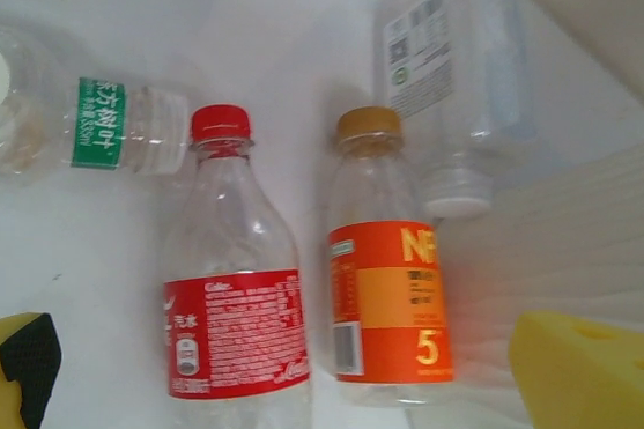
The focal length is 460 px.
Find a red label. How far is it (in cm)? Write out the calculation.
Location: (234, 325)
Endpoints: (167, 342), (304, 329)
Size in the image = sqrt((304 - 167)^2 + (342 - 329)^2) = 138 px
Real size: about 5.6 cm
Distance from the camera = focal length * real size / size in the image = 460 * 5.6 / 138 = 18.7 cm
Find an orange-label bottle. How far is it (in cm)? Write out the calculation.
Location: (391, 331)
Endpoints: (385, 220), (395, 383)
Size in the image = sqrt((395 - 385)^2 + (383 - 220)^2) = 163 px
Real size: about 7.5 cm
Distance from the camera = focal length * real size / size in the image = 460 * 7.5 / 163 = 21.2 cm
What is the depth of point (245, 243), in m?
0.19
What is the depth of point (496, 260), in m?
0.23
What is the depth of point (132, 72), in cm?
24.7
